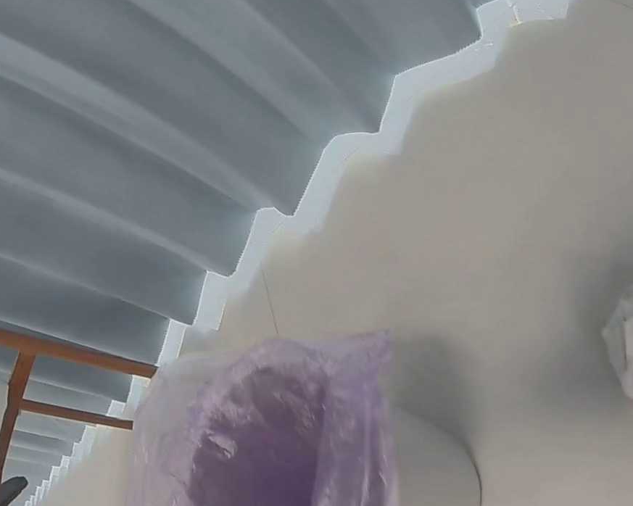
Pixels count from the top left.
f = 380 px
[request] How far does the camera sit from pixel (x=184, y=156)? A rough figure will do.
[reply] It's 63 cm away.
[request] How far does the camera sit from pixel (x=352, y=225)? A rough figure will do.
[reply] It's 64 cm away.
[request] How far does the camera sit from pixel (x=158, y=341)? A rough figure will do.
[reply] It's 89 cm away.
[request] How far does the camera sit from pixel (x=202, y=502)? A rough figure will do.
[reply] It's 26 cm away.
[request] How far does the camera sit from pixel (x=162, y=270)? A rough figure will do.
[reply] It's 78 cm away.
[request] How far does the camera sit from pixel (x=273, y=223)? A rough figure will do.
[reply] It's 81 cm away.
